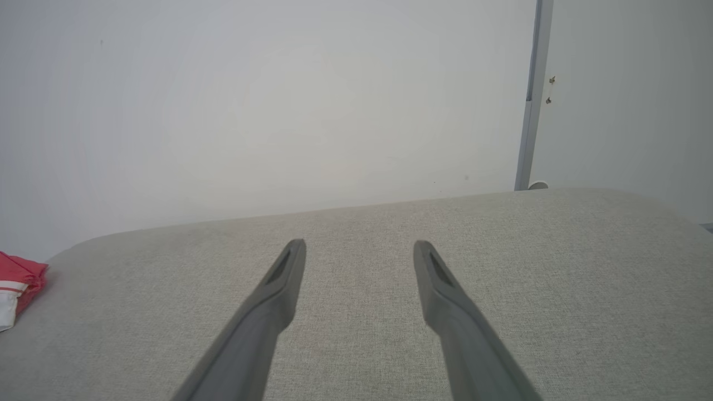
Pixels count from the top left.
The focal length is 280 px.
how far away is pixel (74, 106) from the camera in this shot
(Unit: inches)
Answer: Roughly 22.1 in
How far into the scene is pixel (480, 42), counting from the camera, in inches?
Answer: Roughly 18.0 in
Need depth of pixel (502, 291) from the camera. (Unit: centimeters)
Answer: Roughly 25.0 cm
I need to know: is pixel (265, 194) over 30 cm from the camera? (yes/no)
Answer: Yes
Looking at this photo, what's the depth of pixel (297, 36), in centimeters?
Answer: Roughly 46.9 cm
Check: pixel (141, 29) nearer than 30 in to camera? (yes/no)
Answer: Yes
